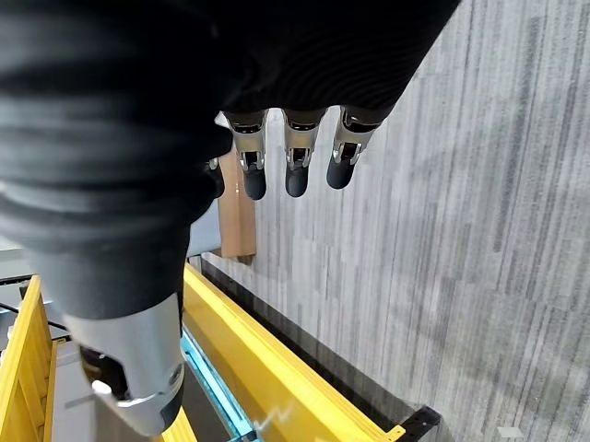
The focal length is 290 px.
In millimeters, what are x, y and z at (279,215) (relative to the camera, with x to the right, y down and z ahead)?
(-4, -60, 911)

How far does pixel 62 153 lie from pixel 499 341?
606 millimetres

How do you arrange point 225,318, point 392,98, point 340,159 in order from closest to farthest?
point 392,98 → point 340,159 → point 225,318

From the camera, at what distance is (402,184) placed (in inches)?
22.15

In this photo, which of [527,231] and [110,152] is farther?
[527,231]

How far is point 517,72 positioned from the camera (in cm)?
39.4

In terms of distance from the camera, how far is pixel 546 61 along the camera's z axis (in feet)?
1.207

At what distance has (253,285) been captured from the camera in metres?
1.128

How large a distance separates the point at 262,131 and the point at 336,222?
59.1 cm

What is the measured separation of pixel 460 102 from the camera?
457 millimetres

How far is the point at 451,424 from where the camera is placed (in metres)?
0.557

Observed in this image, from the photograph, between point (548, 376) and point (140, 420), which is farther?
point (548, 376)

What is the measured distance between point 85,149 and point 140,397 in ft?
0.199

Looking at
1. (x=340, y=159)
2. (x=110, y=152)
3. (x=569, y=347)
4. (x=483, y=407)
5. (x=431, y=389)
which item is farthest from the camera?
(x=431, y=389)

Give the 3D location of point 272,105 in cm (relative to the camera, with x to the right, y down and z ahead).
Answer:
(-0.3, -3.8, 8.5)

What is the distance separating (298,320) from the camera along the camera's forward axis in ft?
3.035

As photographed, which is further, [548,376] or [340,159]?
[548,376]

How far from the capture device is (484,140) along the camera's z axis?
0.442 meters

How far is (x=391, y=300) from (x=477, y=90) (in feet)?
1.346

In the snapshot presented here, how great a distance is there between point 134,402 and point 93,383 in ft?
0.035

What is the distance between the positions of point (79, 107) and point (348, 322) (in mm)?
771

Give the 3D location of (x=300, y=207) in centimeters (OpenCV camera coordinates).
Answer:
(5.4, -7.8, 82.3)

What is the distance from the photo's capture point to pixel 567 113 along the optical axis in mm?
363
